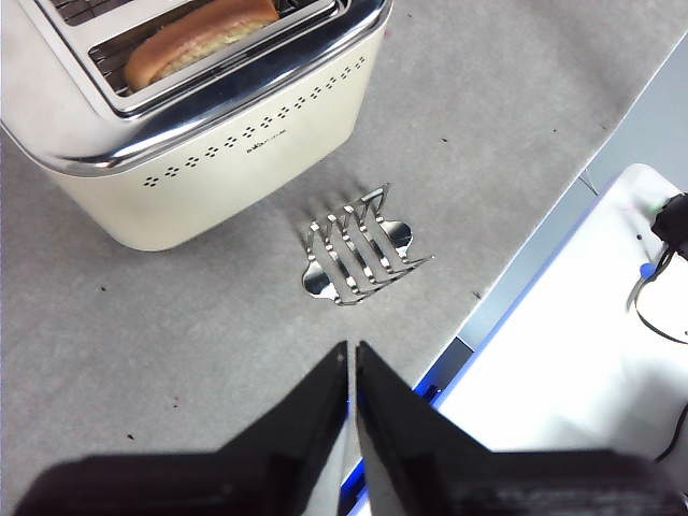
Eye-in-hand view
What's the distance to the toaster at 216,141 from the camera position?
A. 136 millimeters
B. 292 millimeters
B.
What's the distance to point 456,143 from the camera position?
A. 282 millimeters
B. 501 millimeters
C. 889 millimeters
B.
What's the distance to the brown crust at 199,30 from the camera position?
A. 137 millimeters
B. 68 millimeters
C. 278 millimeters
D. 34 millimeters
C.
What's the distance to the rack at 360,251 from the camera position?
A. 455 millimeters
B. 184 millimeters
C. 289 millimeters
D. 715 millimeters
A.
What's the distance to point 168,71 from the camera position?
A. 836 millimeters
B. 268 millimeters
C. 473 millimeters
B.
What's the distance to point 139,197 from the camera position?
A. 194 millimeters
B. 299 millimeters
B.
